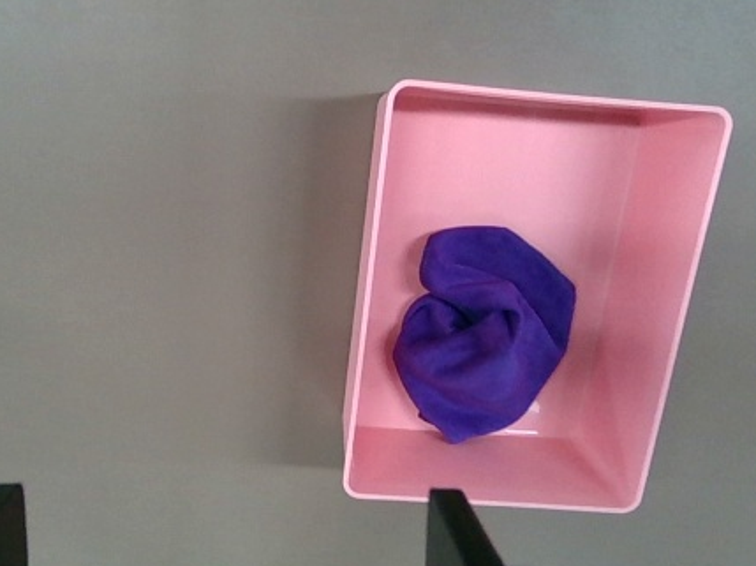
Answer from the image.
Query: In a selfie-style mirrored version of this photo, is the pink tray at pixel (605, 182) on the right side?
Result: No.
Query: Pushing the pink tray at pixel (605, 182) leftward: does that bring it nearer the image centre?
Result: Yes.
